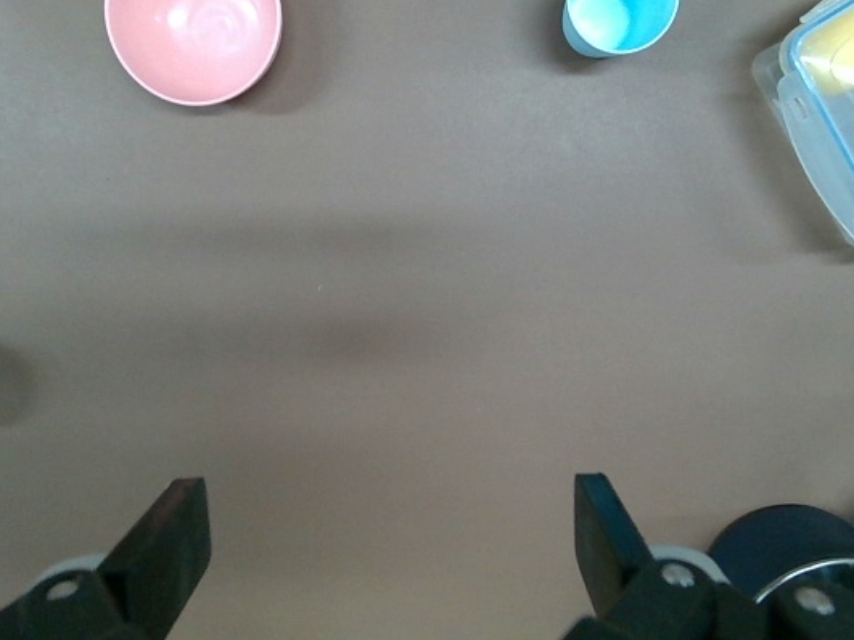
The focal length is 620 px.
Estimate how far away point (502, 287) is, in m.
0.538
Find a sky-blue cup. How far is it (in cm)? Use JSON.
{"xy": [621, 4], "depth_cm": 49.6}
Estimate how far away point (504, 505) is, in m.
0.571
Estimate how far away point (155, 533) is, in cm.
12.1
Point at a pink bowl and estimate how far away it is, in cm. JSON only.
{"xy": [193, 4], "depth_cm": 49.4}
